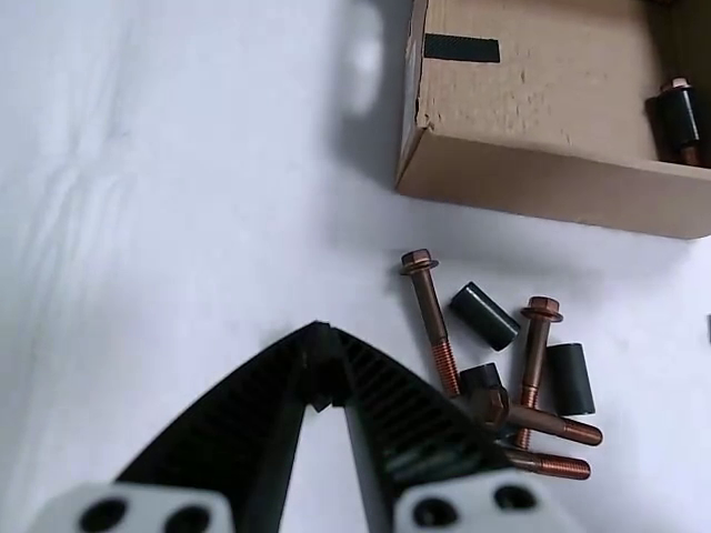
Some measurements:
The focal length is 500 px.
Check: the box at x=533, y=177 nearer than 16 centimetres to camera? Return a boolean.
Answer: False
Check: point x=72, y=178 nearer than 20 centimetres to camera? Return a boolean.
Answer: False
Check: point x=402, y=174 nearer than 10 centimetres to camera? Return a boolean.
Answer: False
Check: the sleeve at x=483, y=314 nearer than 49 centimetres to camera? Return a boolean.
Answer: True
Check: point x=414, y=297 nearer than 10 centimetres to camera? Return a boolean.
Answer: False
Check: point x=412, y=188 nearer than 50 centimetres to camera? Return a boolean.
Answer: True
